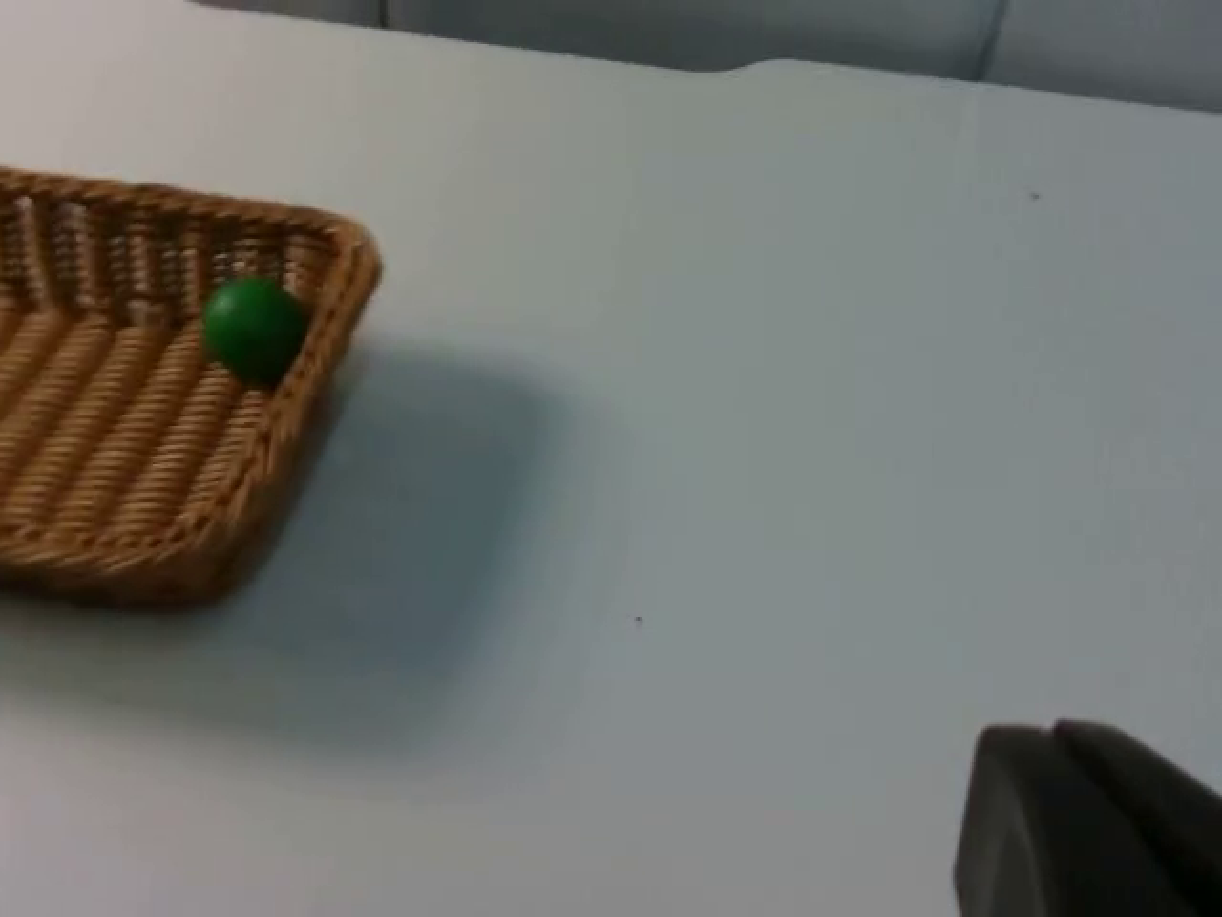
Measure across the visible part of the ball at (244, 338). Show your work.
Real span ≈ 4.1 cm
Endpoints: (225, 366), (281, 288)
Span in the image = √((281 − 225)² + (366 − 288)²) = 96 px
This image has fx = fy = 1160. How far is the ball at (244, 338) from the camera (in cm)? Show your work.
Distance = focal length × real span / span in the image = 1160 × 4.1 / 96 = 49.5 cm
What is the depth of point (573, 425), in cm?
53.1
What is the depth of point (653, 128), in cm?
68.9
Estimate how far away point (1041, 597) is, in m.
0.479
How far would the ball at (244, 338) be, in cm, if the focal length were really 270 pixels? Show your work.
Distance = focal length × real span / span in the image = 270 × 4.1 / 96 = 11.5 cm
